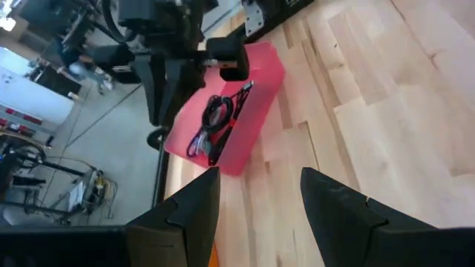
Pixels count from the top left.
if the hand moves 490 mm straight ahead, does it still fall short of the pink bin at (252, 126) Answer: no
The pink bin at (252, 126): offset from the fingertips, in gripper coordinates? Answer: 12 mm to the right / 81 mm down / 324 mm forward
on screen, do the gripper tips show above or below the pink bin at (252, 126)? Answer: below
